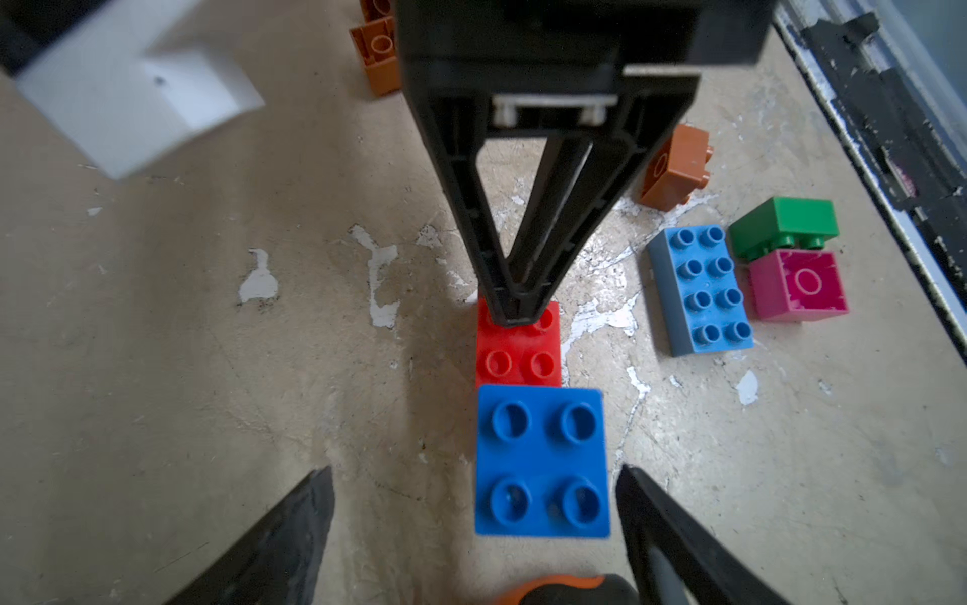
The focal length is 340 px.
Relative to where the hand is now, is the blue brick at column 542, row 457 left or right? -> right
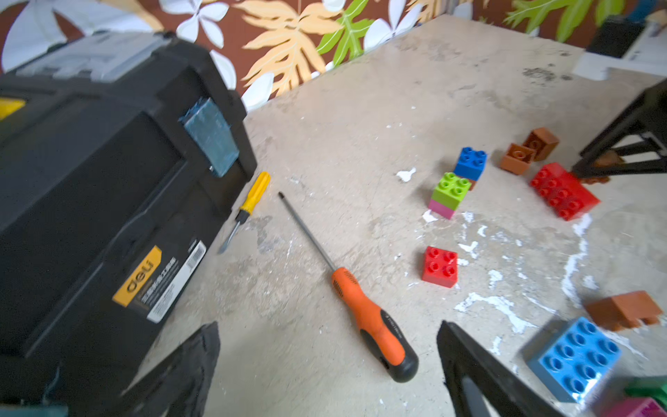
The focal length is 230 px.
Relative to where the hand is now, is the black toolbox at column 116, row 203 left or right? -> left
